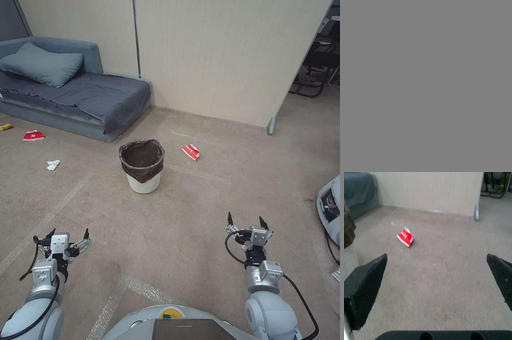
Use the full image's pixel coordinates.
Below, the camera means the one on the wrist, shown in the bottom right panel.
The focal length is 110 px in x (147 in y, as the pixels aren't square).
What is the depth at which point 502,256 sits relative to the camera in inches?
31.61

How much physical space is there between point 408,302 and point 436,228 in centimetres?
71.9

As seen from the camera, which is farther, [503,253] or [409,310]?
[503,253]

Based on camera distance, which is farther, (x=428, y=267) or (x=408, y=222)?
(x=408, y=222)

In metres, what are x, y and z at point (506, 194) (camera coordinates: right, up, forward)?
(1.747, 1.017, 2.516)

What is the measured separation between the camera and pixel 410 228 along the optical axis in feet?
3.558

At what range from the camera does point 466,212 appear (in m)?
1.425

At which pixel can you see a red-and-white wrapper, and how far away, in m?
(405, 237), 0.912 m

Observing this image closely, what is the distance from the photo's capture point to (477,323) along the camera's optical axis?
45.9 cm

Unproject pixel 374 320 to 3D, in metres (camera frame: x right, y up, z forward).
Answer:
(-0.213, -0.195, 0.451)

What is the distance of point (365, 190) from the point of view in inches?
48.89

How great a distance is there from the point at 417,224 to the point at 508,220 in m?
1.088

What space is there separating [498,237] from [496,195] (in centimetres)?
181.8

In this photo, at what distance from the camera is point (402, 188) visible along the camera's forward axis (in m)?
1.473

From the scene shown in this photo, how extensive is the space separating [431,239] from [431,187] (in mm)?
694

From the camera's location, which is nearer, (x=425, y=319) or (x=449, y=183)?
(x=425, y=319)

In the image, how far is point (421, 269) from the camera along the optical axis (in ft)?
2.222

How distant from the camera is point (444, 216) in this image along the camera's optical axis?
53.70 inches
